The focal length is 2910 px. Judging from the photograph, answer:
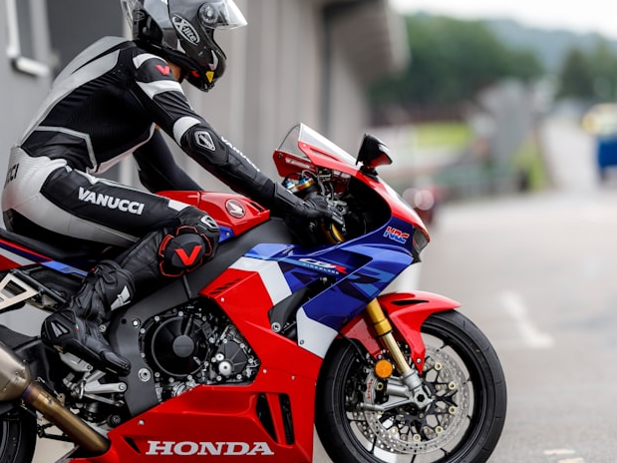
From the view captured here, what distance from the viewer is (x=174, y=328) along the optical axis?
1166cm

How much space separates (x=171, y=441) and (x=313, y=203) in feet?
3.68

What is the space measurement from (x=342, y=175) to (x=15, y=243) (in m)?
1.52

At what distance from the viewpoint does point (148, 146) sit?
1269 cm

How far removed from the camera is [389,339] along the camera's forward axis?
12.1 metres

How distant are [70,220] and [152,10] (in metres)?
0.96

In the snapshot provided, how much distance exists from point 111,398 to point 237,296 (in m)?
0.66

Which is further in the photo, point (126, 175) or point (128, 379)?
point (126, 175)

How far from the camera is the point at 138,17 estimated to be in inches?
471

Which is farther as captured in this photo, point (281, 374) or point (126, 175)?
point (126, 175)

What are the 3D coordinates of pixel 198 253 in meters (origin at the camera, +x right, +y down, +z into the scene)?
(-0.43, 0.09, 11.41)

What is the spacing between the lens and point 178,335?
457 inches

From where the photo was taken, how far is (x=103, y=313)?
37.1ft

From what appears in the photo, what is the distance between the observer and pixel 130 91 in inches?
460

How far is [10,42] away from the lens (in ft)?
80.9

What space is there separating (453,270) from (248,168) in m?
32.2

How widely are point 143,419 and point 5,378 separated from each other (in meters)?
0.68

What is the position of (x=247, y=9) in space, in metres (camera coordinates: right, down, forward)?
(-0.94, -3.44, 45.19)

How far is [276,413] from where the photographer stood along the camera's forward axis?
11.8 m

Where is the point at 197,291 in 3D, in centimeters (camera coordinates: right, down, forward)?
(-45, 24, 1174)

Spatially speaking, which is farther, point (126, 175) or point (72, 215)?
point (126, 175)
